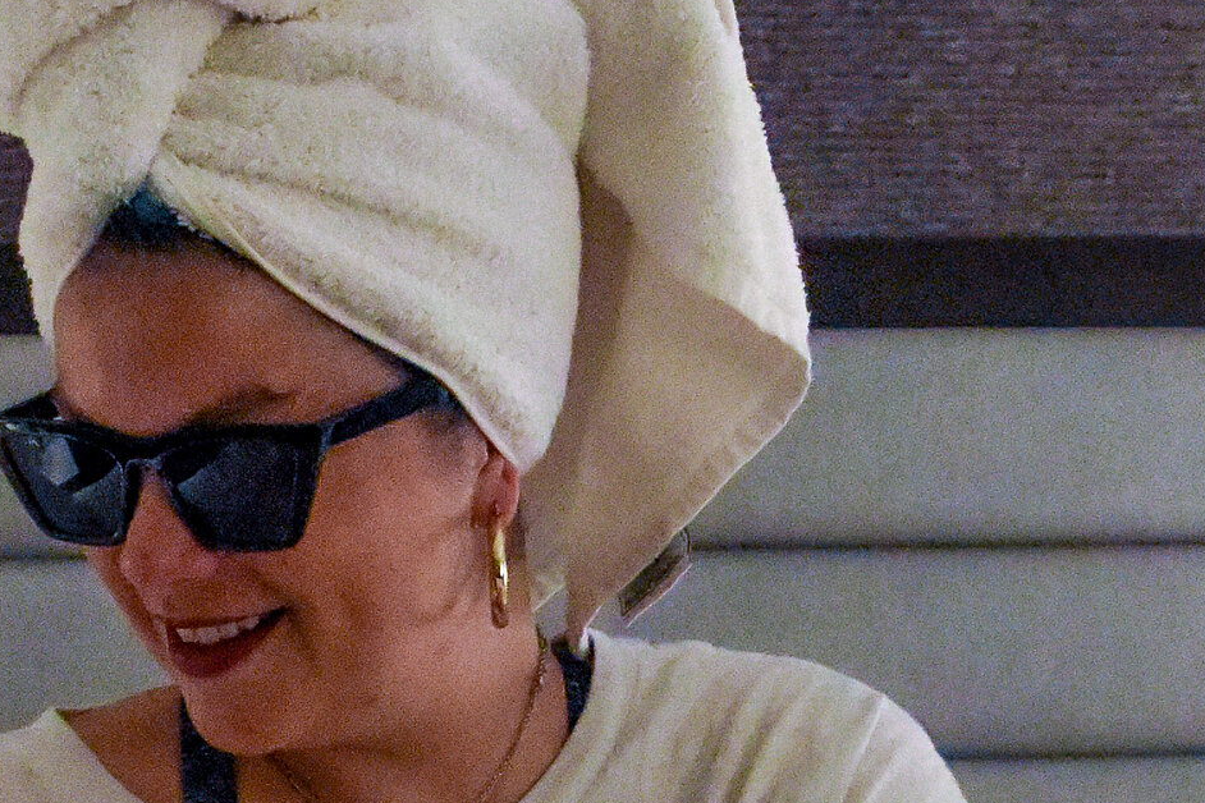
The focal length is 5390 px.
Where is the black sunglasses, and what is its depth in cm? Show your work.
Position in the image: (187, 468)
Edge pixels: (10, 482), (447, 402)
Size in the image = √((447 − 10)² + (482 − 402)²) = 444 px
True size ≈ 13.5 cm
Depth = focal length × true size / size in the image = 5390 × 13.5 / 444 = 163.9 cm
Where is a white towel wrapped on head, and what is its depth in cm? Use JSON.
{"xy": [389, 65], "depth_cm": 165.1}
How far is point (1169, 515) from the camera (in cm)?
229.2
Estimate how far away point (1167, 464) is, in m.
2.294
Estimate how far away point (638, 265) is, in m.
1.778
